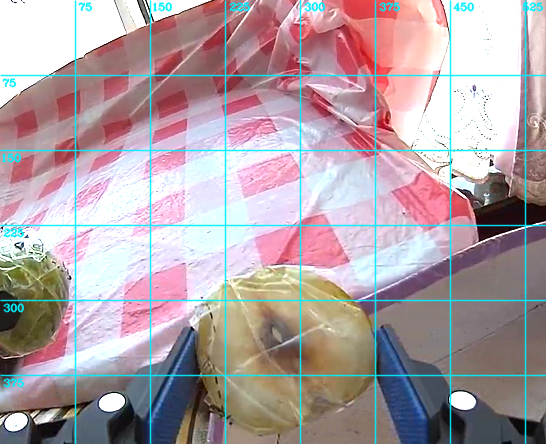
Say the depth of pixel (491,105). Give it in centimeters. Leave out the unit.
88.9

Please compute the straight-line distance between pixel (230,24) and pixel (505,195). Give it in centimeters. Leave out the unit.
104.3

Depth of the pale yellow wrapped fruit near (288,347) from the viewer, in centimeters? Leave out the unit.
10.9

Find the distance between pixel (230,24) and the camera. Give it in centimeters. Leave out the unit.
55.6

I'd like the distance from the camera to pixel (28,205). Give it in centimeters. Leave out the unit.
48.3

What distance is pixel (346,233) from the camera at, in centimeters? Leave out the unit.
24.3

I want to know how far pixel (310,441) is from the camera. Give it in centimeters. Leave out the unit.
23.3

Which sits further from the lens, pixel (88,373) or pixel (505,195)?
pixel (505,195)

